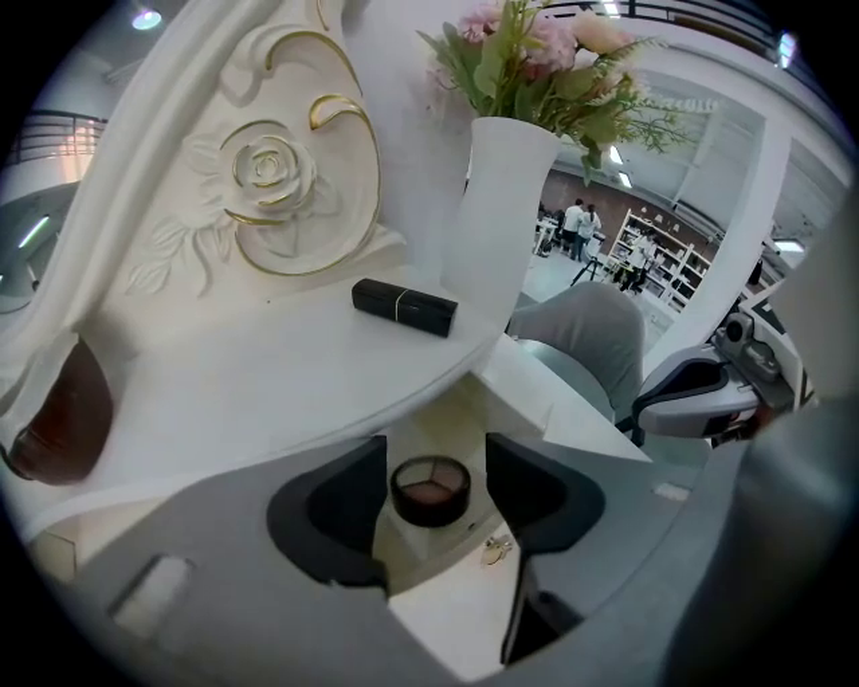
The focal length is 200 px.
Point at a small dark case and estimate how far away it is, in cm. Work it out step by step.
Pixel: (412, 309)
Opposite edges: (397, 321), (407, 289)
Span in the image = √((407 − 397)² + (321 − 289)²) = 34 px
Actual span ≈ 2.3 cm
Distance from the camera = focal length × actual span / span in the image = 200 × 2.3 / 34 = 13.5 cm
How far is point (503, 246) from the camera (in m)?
0.162
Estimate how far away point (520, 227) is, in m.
0.157
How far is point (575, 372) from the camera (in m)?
0.607
